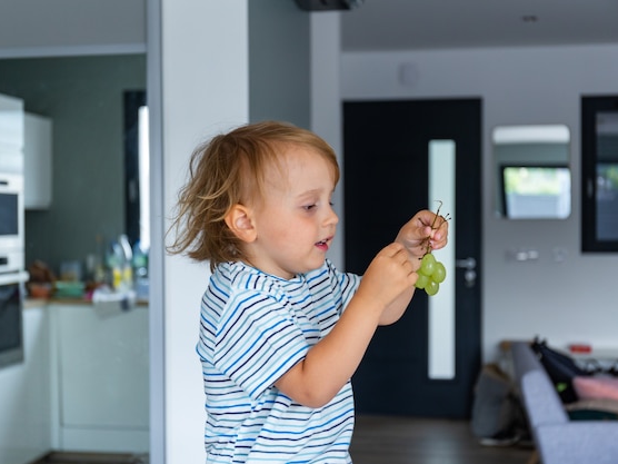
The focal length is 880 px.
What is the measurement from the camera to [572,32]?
211 inches

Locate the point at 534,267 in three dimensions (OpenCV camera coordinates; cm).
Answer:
(148, 23, 580)

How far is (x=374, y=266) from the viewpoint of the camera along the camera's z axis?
115cm

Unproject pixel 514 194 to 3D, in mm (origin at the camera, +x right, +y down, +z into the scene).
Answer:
(1344, -248, 5789)

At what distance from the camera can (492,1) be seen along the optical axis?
4.50 m

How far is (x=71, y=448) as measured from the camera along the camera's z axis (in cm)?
280

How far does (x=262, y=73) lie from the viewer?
2813 mm

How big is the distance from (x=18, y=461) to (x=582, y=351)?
3.85 metres

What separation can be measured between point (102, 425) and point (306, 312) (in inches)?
66.7

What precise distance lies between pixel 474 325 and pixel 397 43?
1.89 m

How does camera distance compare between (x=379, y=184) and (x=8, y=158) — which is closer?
(x=8, y=158)

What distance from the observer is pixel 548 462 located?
10.6ft

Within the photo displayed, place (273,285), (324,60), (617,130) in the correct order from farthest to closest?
(617,130) → (324,60) → (273,285)

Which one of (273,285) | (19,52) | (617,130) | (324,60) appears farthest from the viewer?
(617,130)

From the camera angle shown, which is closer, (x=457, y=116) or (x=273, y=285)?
(x=273, y=285)

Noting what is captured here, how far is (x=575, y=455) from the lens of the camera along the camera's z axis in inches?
127

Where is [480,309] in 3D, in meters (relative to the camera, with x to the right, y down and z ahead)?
(1.13, 0.51, 5.82)

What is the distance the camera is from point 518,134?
5778 millimetres

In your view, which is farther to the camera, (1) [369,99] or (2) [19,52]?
(1) [369,99]

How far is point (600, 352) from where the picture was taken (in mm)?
5563

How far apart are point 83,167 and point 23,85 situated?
0.31 m

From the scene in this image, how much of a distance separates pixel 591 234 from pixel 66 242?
397 cm

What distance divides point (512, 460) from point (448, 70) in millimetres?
2531
